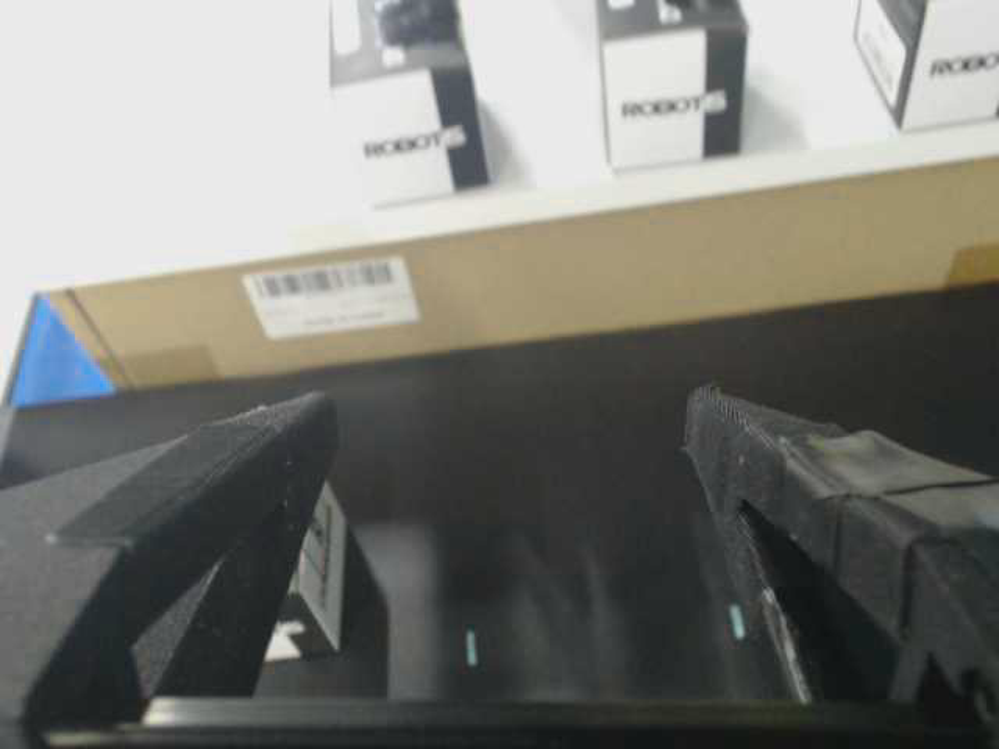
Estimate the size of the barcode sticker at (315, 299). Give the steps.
Physical size ≈ 6.8 cm
Edge pixels: (254, 307), (411, 288)
Apparent size = √((411 − 254)² + (307 − 288)²) = 158 px
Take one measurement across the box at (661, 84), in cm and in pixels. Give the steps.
Physical size ≈ 4.7 cm
Edge pixels: (604, 84), (743, 84)
Apparent size = 743 − 604 = 139 px
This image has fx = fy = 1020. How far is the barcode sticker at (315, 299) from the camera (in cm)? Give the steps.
Depth = focal length × physical size ÷ apparent size = 1020 × 6.8 ÷ 158 = 43.9 cm
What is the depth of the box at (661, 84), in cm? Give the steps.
Depth = focal length × physical size ÷ apparent size = 1020 × 4.7 ÷ 139 = 34.5 cm
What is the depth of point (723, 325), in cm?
45.3
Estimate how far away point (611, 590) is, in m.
0.379
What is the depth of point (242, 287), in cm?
42.5
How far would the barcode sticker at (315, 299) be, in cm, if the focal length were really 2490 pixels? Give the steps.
Depth = focal length × physical size ÷ apparent size = 2490 × 6.8 ÷ 158 = 107.2 cm
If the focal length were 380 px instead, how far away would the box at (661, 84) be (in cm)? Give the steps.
Depth = focal length × physical size ÷ apparent size = 380 × 4.7 ÷ 139 = 12.8 cm
